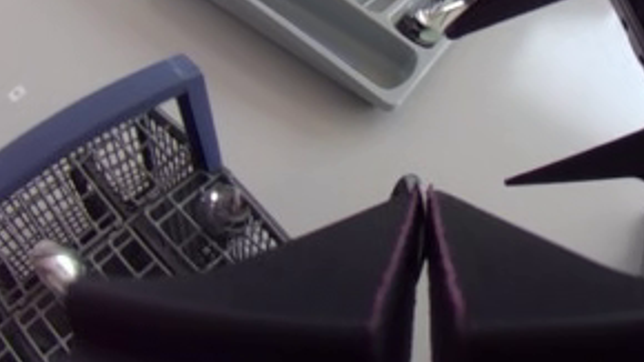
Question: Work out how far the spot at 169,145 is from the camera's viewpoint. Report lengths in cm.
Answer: That's 30.1 cm.

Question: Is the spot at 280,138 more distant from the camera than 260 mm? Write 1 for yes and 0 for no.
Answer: 1

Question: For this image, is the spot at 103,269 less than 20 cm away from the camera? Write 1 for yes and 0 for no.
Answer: 0

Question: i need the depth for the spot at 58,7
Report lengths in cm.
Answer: The spot at 58,7 sits about 50.4 cm away.

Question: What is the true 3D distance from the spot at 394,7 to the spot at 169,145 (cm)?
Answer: Estimated: 32.8 cm.

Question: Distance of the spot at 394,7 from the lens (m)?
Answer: It's about 0.523 m away.

